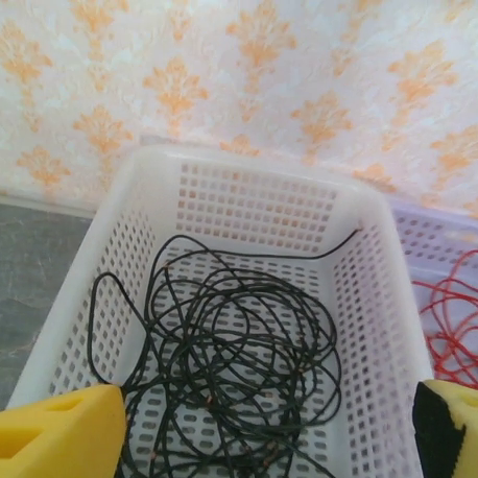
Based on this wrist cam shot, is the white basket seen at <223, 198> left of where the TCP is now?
yes
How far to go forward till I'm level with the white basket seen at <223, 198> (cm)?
35.0
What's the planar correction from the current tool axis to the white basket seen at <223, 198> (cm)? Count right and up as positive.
(-4.7, -6.9)
